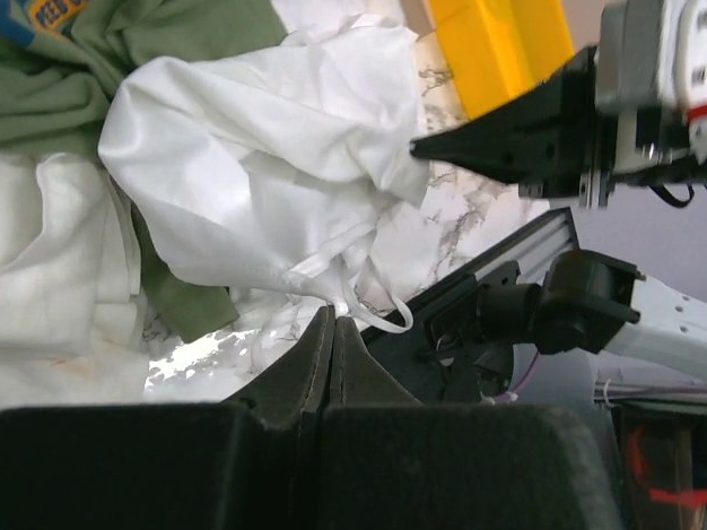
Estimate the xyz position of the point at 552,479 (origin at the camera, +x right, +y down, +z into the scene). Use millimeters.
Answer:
(14, 15, 30)

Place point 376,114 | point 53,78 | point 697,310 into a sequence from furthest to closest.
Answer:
point 697,310 → point 376,114 → point 53,78

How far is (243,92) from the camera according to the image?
0.681 ft

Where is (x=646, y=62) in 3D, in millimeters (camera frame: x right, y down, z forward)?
(110, -76, 165)

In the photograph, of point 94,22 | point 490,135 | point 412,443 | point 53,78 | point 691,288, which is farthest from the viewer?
point 691,288

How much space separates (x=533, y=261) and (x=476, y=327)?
19.3 cm

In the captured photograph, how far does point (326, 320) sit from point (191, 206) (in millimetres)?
100

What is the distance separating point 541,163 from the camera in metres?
0.237

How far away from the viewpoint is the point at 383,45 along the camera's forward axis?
1.207 ft

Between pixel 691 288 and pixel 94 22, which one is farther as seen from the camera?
pixel 691 288

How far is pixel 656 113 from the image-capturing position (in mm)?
177

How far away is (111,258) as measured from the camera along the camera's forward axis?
214mm

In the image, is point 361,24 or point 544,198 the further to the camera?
point 361,24

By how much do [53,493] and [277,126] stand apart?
0.683 feet

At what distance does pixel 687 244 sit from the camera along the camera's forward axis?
23.57 inches

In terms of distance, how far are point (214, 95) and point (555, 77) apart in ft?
0.554

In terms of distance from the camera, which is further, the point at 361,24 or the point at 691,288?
the point at 691,288

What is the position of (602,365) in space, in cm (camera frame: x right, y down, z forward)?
(41.1, 16.6, 71.6)

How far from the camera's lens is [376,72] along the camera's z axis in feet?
1.170

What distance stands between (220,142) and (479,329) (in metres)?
0.339

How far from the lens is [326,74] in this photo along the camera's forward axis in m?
0.286

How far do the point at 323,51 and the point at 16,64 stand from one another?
6.78 inches

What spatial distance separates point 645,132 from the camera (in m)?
0.193
